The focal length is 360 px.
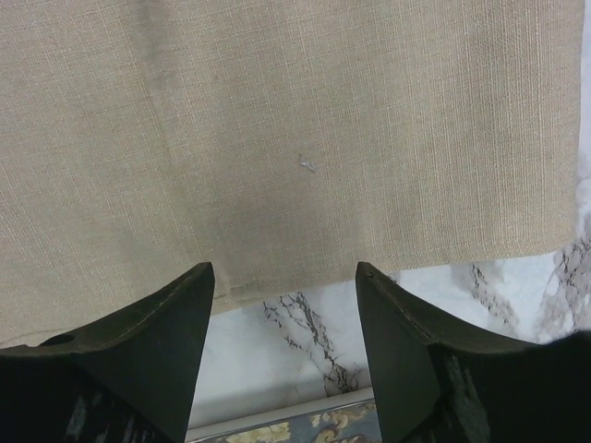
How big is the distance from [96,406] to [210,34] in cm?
13.6

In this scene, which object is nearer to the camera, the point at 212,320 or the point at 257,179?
the point at 257,179

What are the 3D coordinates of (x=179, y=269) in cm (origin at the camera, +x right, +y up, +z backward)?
(-5.8, -2.2, -17.7)

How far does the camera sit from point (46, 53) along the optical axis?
0.464 feet

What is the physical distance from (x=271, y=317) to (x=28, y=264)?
120mm

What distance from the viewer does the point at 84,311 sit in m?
0.180

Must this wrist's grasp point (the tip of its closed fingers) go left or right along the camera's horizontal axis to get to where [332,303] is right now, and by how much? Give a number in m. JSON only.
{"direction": "right", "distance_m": 0.025}

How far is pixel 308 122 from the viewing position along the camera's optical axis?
161 mm

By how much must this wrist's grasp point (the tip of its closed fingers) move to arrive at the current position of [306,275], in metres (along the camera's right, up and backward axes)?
(0.010, -0.007, -0.036)

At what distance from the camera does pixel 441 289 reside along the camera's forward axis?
0.647 feet

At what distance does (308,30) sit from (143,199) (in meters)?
0.103

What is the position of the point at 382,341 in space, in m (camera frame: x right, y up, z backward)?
(0.024, -0.033, -0.103)

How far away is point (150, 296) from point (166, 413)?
0.104 feet

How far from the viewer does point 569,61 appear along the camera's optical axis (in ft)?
0.532

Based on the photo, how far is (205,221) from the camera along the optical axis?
0.560ft

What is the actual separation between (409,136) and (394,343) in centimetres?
10.9

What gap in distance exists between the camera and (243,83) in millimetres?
152

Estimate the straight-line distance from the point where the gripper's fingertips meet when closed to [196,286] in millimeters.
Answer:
39

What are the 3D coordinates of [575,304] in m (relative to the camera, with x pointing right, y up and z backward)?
(0.163, -0.047, -0.211)

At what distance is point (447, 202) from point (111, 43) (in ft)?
0.539

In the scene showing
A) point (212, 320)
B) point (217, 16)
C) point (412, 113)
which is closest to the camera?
point (217, 16)

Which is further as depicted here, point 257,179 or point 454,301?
point 454,301

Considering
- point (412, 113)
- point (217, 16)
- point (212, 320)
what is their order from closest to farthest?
point (217, 16) → point (412, 113) → point (212, 320)

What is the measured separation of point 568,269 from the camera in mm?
202

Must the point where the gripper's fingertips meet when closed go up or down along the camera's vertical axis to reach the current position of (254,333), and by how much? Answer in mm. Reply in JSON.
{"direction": "down", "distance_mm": 40}

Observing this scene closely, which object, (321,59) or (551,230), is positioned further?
(551,230)

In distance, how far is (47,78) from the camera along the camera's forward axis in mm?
144
